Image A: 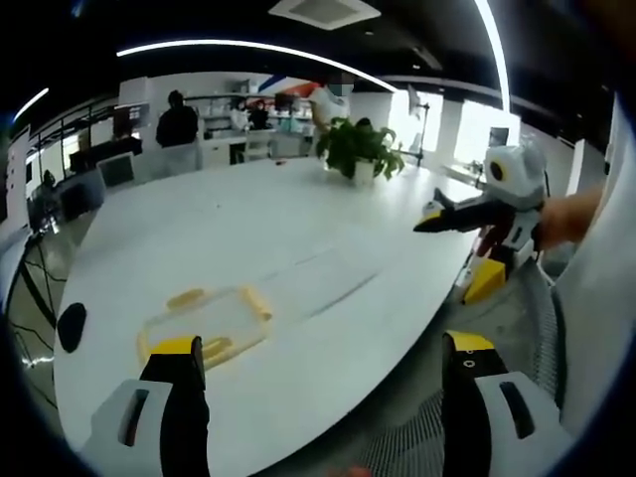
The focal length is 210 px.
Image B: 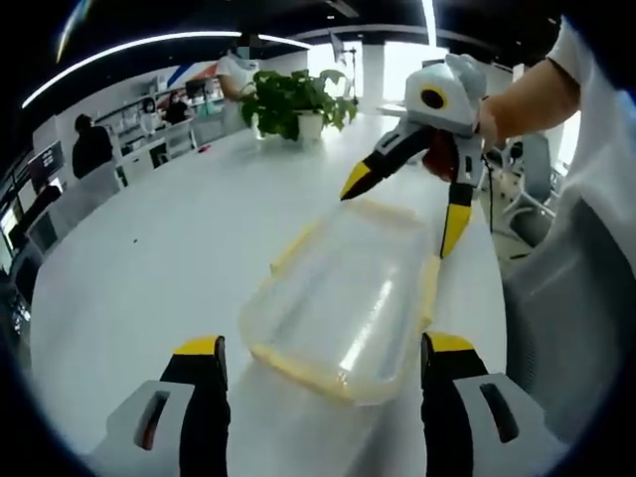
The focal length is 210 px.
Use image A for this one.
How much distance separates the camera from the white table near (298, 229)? 50.3 cm.
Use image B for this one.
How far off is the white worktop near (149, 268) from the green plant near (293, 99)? 54.8 cm.
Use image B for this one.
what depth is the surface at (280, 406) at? 12.6 cm.
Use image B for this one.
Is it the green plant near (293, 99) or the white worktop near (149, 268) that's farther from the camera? The green plant.
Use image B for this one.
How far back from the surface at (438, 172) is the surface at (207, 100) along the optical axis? 258.4 cm.
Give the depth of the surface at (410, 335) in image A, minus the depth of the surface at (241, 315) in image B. 7.1 cm.
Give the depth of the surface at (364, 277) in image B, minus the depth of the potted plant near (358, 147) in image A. -53.8 cm.
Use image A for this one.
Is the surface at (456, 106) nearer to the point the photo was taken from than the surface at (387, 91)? Yes.
